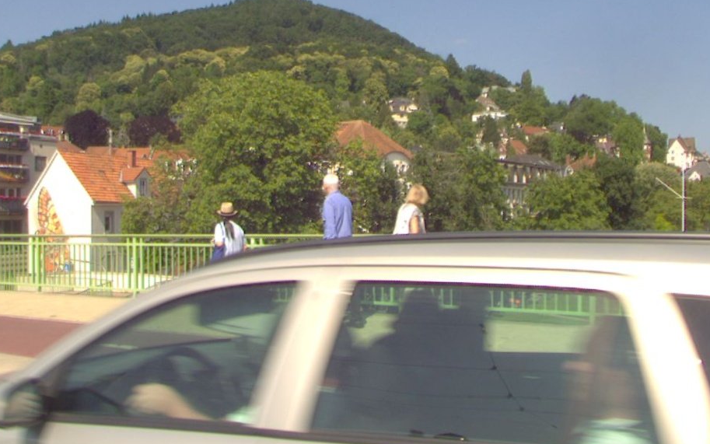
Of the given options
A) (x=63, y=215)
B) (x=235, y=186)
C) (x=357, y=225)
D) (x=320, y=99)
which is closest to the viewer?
(x=357, y=225)

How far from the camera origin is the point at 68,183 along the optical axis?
5729 cm

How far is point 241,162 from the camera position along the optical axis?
3676 centimetres

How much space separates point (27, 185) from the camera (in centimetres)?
6642

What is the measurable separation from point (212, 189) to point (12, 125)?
40.4 metres

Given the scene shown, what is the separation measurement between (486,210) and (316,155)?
2334 centimetres

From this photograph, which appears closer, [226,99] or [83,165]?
[226,99]

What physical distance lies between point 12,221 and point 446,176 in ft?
124

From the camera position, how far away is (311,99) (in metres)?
41.9

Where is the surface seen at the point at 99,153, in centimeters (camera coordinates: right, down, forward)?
(-2066, -531, 5991)

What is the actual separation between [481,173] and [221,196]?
35.5 meters

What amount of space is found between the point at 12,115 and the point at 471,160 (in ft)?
138

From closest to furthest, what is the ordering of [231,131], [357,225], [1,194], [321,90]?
1. [357,225]
2. [231,131]
3. [321,90]
4. [1,194]

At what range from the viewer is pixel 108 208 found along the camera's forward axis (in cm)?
5796

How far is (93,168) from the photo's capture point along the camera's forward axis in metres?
59.6

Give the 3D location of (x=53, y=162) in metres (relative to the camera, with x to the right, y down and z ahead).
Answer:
(-23.63, -4.48, 57.97)

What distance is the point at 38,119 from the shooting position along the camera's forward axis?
6960cm

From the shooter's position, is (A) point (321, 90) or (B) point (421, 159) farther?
(B) point (421, 159)

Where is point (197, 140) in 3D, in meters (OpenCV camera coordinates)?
(-7.45, -3.72, 35.59)

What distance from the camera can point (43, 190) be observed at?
58.6 m

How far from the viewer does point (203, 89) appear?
42105 mm

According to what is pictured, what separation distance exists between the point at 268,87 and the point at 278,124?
260 cm

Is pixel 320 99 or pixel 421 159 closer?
pixel 320 99
